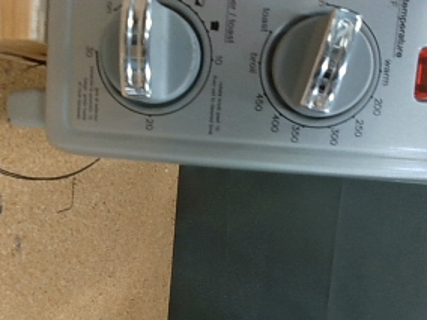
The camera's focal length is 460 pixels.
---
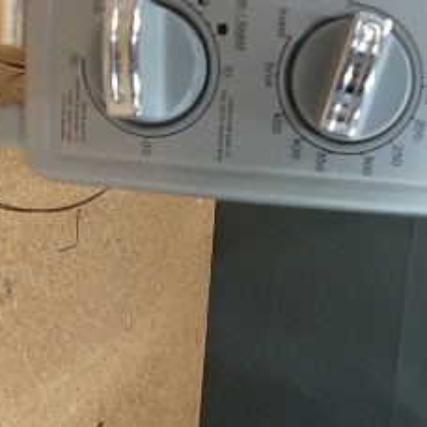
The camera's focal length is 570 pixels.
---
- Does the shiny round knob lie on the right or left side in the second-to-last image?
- right
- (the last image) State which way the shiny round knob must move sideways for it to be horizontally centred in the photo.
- left
